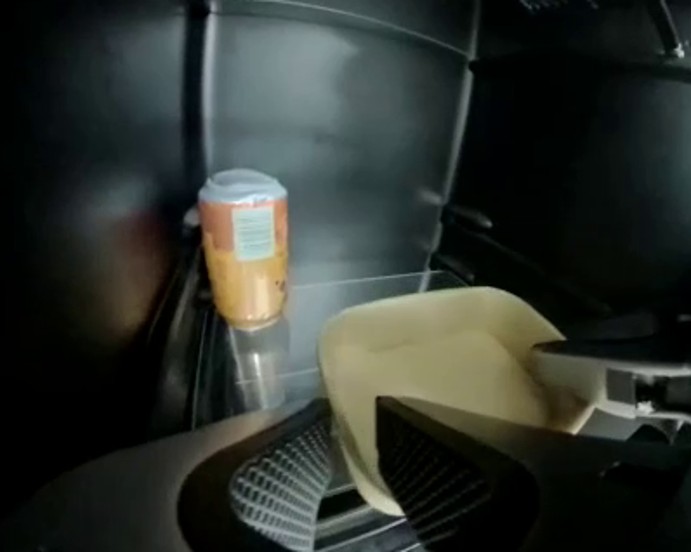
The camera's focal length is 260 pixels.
Operator: Range to the orange drink can @ (245, 247)? Answer in a sentence.
Robot: The depth of the orange drink can @ (245, 247) is 17.4 centimeters.
Operator: So how far away from us is the cream plastic container @ (445, 354) in this picture? Answer in a sentence.
Robot: The distance from the camera to the cream plastic container @ (445, 354) comes out to 17.9 centimeters.
Operator: Guess how far the spot at pixel (327, 101) is from the lens. Answer in a sentence.
Robot: The spot at pixel (327, 101) has a depth from the camera of 23.1 centimeters.
Operator: Checking: how far is the orange drink can @ (245, 247) from the cream plastic container @ (445, 354)? Answer in a sentence.
Robot: The orange drink can @ (245, 247) and the cream plastic container @ (445, 354) sit about 16.1 centimeters from each other.
Operator: Which object lies further away from the lens, the spot at pixel (299, 52) or the spot at pixel (415, 131)? Answer in a sentence.
Robot: Of the spot at pixel (299, 52) and the spot at pixel (415, 131), the camera is farther from the spot at pixel (415, 131).
Operator: In this photo, does the spot at pixel (360, 224) lie less than 50 centimeters from the point the shot was taken from? Yes or no?
Robot: yes
Operator: How far into the scene is the spot at pixel (433, 177), counting from the camera? Answer in a sentence.
Robot: The depth of the spot at pixel (433, 177) is 30.8 centimeters.
Operator: distance from camera to the spot at pixel (422, 108)? Answer in a sentence.
Robot: From the viewpoint of this photo, the spot at pixel (422, 108) is 26.1 centimeters away.
